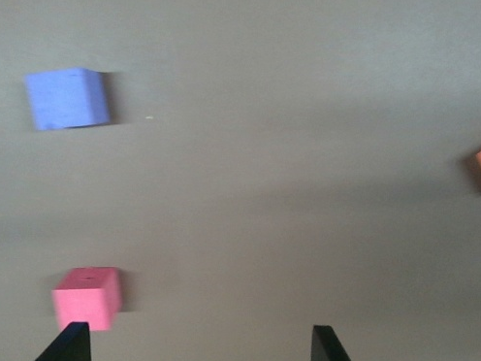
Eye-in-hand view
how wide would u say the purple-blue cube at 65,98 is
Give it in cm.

Best guess: 6.0 cm.

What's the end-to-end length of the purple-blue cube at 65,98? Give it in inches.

around 3.3 in

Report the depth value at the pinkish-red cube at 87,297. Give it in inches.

About 18.1 in.

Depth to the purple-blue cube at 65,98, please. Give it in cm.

Around 39.5 cm.

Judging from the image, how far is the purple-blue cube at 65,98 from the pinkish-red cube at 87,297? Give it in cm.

I get 23.5 cm.

